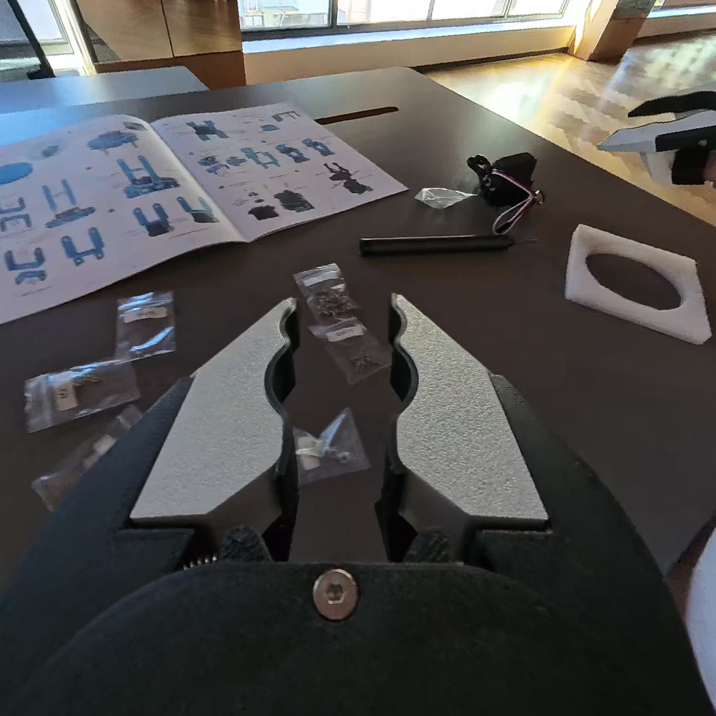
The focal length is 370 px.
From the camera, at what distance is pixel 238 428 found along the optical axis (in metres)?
0.080

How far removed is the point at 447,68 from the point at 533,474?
17.232ft

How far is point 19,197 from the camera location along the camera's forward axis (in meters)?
0.349

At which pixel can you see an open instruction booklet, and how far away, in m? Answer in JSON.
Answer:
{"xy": [152, 197], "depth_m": 0.355}

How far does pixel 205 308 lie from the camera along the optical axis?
298 mm

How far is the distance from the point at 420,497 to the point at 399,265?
0.309 m

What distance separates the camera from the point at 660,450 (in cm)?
27.1

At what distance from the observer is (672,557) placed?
9.08 inches

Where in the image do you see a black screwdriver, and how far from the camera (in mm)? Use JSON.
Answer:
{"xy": [431, 244], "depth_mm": 360}

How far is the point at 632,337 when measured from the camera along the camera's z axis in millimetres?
332

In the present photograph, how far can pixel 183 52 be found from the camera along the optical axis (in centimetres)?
226.5

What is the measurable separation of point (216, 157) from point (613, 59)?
22.238ft

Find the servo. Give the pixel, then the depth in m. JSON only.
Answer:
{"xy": [506, 178], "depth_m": 0.385}

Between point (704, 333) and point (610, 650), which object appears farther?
point (704, 333)

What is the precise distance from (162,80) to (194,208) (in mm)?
1665

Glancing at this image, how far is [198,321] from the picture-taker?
289mm

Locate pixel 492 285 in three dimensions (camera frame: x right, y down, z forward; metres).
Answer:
(0.126, -0.070, 0.352)

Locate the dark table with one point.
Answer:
(528, 394)

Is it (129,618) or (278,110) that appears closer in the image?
(129,618)

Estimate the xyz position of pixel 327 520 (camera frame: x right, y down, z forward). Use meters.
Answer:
(-0.018, 0.091, 0.219)

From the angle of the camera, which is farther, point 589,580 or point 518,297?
point 518,297
